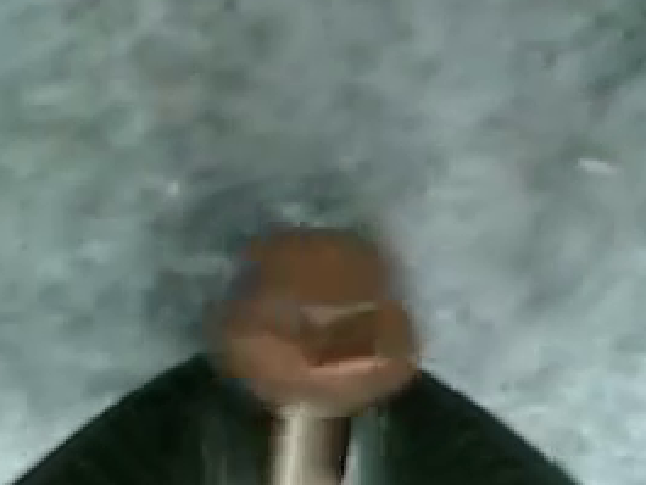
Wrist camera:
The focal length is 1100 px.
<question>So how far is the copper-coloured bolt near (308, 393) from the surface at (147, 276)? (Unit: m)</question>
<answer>0.021</answer>
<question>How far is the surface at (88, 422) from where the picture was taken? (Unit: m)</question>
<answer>0.116</answer>
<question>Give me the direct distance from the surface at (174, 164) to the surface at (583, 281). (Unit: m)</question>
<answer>0.047</answer>
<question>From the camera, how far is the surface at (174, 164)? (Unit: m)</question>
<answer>0.109</answer>
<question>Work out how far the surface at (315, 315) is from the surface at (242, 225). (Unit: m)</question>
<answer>0.014</answer>
